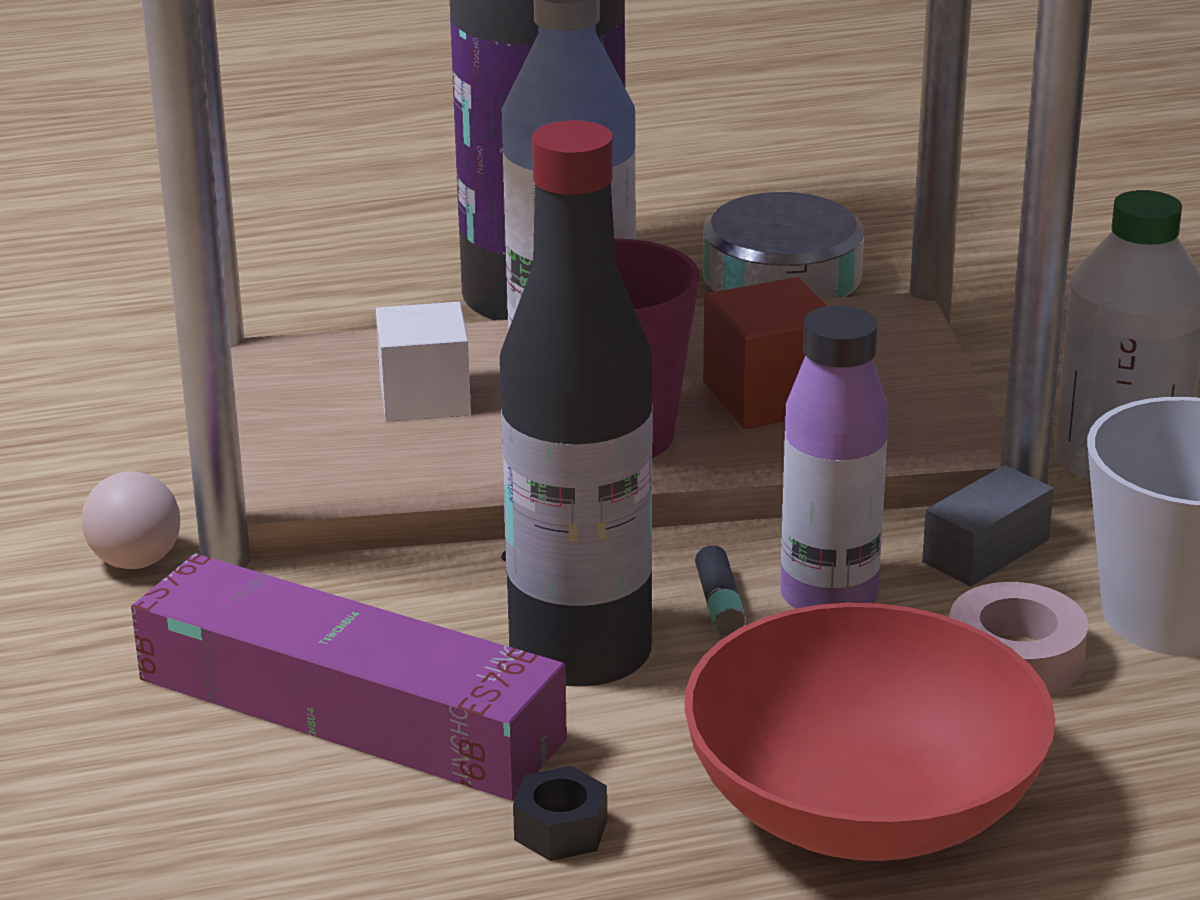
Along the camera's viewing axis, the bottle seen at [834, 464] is 1.042 m out.
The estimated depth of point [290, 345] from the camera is 1.262 m.
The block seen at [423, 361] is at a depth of 1.180 m.
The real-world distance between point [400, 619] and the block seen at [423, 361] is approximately 0.198 m.
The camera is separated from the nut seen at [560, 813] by 0.940 m.
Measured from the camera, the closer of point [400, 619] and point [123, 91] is point [400, 619].
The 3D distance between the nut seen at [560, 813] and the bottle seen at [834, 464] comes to 0.199 m.
